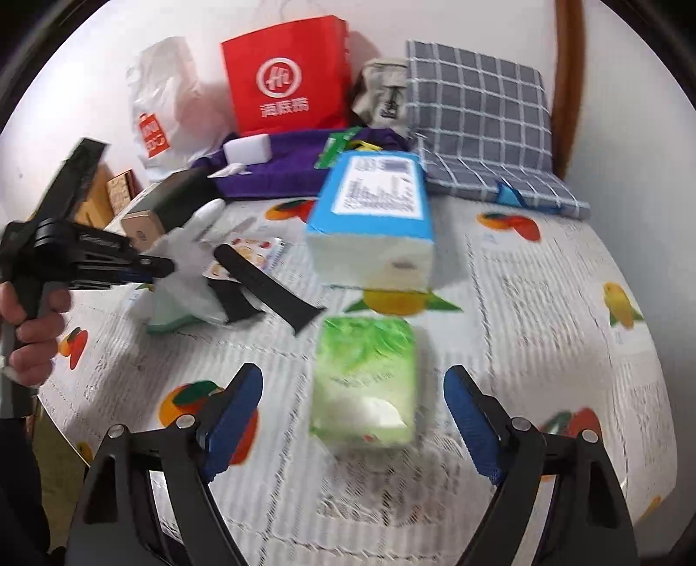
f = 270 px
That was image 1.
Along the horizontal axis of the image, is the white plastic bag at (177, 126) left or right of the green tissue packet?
left
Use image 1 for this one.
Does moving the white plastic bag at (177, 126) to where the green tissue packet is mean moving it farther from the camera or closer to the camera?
closer
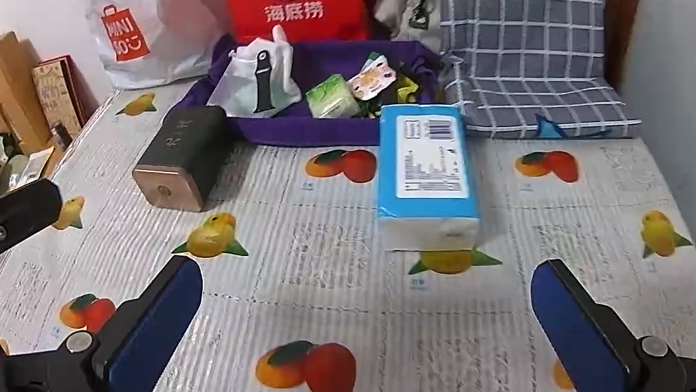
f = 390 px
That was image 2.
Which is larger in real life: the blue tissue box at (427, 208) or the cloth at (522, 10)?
cloth
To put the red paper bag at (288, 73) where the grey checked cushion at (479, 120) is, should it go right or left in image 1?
right
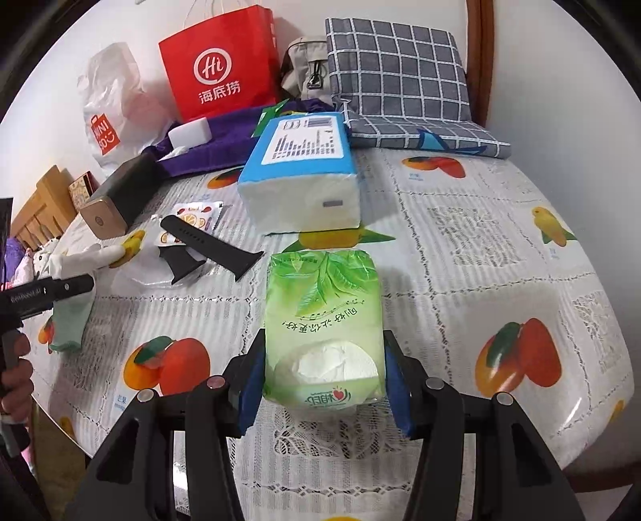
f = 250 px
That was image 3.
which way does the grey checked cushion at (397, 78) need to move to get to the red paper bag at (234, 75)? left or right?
left
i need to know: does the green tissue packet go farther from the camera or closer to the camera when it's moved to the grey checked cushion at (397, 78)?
farther
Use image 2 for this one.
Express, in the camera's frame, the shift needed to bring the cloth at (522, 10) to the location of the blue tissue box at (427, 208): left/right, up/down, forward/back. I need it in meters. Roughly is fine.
0.17 to the left, 0.25 down, 0.18 back
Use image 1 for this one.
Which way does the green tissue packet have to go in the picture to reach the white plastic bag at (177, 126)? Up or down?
up
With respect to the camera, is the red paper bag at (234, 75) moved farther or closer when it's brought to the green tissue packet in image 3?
closer
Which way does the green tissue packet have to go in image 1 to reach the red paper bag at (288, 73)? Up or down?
up
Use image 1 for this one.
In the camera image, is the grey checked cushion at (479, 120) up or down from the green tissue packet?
up
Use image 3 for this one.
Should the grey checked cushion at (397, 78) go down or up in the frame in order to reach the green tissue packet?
down
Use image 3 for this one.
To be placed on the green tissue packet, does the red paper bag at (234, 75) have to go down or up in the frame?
down
